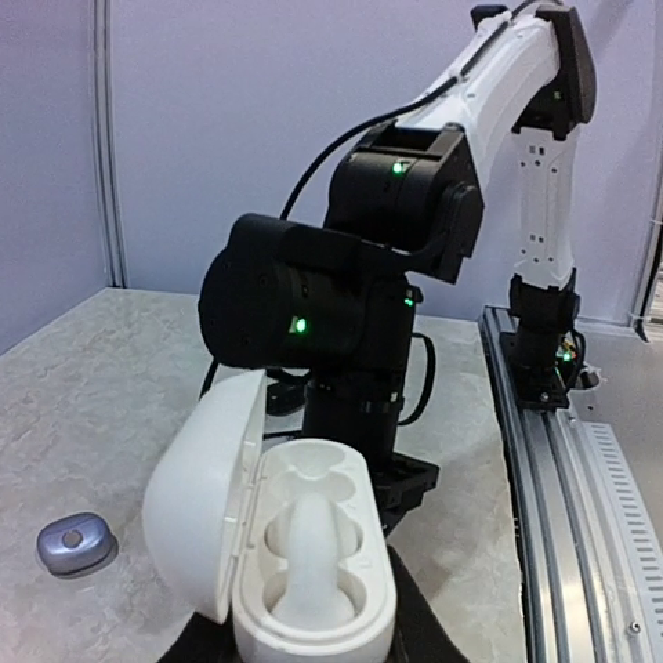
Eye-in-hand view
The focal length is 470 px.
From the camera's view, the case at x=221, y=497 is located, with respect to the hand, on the left.
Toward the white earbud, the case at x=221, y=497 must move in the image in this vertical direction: down.
